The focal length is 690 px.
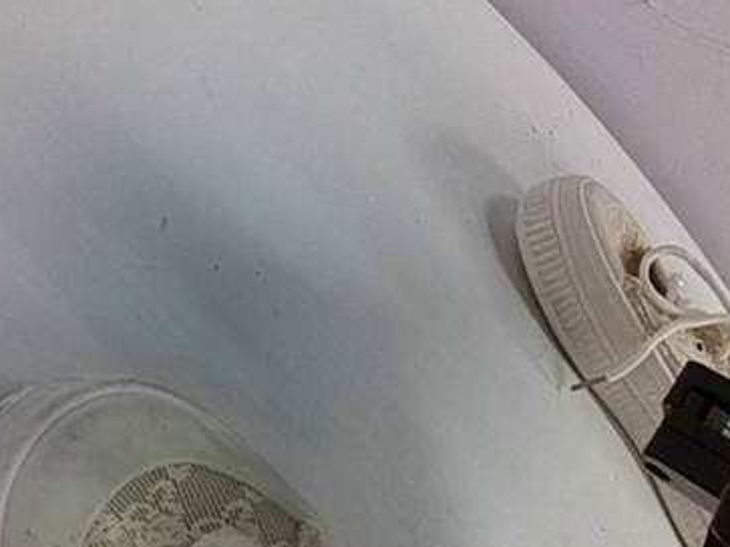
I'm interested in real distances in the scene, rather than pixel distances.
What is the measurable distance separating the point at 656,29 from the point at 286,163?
1.513 ft

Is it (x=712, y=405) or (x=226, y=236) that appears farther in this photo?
(x=226, y=236)

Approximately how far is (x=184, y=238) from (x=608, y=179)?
40.8 cm

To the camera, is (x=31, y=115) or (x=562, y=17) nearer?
(x=31, y=115)

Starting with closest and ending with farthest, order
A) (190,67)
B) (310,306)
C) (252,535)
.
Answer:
(252,535)
(310,306)
(190,67)

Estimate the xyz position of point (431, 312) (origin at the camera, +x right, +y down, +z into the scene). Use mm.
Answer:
(29, 17, 296)

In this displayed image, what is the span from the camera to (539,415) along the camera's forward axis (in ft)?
1.01

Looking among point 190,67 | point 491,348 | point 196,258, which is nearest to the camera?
point 196,258

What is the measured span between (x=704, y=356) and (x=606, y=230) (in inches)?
3.39

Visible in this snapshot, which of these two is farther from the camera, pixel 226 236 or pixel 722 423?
pixel 226 236

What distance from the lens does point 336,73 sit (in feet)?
1.18

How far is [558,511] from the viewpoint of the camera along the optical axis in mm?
280

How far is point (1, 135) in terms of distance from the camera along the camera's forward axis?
0.21 m

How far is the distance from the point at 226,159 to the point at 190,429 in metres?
0.15

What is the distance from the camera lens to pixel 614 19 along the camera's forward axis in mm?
592

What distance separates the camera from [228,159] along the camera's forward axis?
270 millimetres

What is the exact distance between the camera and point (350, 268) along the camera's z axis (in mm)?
278

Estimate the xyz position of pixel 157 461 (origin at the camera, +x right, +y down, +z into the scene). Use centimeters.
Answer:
(-4.1, 3.7, 12.9)

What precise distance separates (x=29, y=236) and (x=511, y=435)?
208mm

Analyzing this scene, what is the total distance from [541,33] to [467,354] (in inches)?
17.42

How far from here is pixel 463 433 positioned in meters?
0.27

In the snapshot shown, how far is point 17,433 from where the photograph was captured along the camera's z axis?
0.382ft

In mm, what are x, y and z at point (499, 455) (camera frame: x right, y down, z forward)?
(57, 74, 274)
